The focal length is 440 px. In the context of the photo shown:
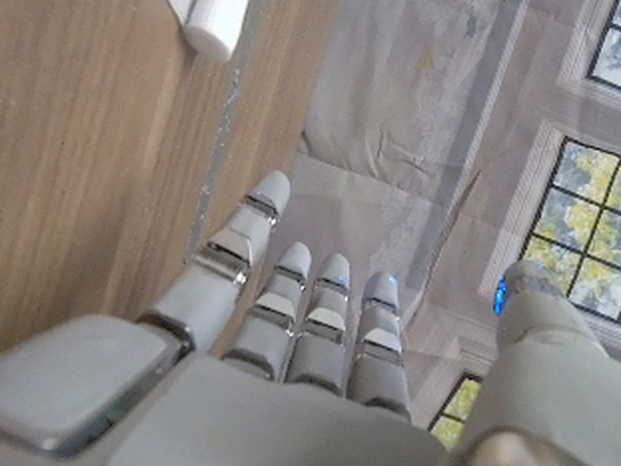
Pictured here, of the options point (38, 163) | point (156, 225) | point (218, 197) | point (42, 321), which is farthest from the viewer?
point (218, 197)

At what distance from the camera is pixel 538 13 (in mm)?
517

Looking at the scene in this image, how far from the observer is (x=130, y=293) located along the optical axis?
0.229m

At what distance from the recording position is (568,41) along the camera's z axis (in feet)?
1.678

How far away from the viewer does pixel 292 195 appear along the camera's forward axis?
22.03 inches

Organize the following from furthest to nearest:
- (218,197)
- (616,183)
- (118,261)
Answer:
(616,183)
(218,197)
(118,261)

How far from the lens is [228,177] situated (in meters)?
0.330

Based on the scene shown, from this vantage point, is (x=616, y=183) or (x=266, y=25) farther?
(x=616, y=183)

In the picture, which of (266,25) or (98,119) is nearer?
(98,119)

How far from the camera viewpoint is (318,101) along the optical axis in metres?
0.559

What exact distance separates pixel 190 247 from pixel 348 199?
28.5 centimetres

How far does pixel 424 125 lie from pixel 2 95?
0.467m

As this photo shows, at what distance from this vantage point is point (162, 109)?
0.214 meters

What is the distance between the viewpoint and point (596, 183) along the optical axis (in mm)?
504

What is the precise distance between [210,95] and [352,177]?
0.306 metres

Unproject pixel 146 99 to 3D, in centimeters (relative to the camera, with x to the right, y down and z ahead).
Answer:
(-6.7, -5.0, 19.8)

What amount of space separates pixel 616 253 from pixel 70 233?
21.98 inches

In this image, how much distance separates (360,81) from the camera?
55.1cm

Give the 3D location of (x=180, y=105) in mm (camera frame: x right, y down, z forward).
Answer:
(-62, -56, 228)

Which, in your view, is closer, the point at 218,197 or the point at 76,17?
the point at 76,17

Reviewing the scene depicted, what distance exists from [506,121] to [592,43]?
123 mm

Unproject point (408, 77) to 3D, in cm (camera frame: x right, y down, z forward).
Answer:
(11.8, -16.8, 54.0)

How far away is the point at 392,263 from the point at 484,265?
4.32 inches
